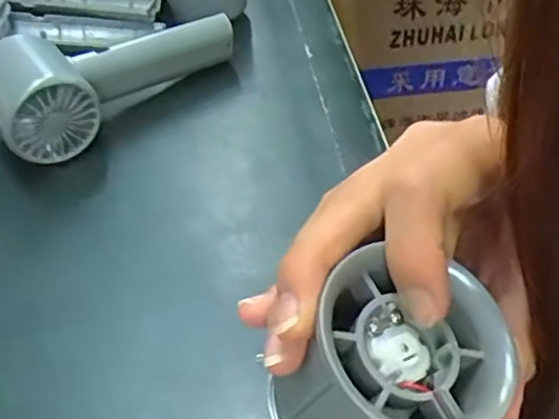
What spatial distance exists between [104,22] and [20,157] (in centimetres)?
13.5

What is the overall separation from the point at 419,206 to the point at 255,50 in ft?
0.97

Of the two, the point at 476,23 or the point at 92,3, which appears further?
the point at 476,23

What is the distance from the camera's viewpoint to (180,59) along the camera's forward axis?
40.3 centimetres

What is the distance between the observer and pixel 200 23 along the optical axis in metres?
0.40

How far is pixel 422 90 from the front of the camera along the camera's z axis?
632 mm

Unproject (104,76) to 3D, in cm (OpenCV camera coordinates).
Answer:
(-10.2, -7.8, 37.2)

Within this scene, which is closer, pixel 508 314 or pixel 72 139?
pixel 508 314

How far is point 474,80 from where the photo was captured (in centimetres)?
62.8

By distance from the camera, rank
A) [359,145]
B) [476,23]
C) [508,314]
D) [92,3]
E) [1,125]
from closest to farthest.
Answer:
[508,314] → [1,125] → [359,145] → [92,3] → [476,23]

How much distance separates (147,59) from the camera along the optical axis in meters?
0.39

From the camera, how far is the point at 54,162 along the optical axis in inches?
14.18

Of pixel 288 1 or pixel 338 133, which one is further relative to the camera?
pixel 288 1

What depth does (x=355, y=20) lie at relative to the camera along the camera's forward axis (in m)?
0.56

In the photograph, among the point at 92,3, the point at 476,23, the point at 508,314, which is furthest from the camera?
the point at 476,23

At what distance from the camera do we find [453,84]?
2.067 feet

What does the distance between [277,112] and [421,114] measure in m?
0.30

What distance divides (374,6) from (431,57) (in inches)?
3.16

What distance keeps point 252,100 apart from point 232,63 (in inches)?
1.52

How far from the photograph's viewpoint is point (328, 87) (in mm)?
406

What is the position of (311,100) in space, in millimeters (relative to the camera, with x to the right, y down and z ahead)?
(20, -69, 402)

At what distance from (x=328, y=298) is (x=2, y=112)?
0.24 m

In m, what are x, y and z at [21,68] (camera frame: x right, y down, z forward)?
(-0.140, -0.076, 0.343)
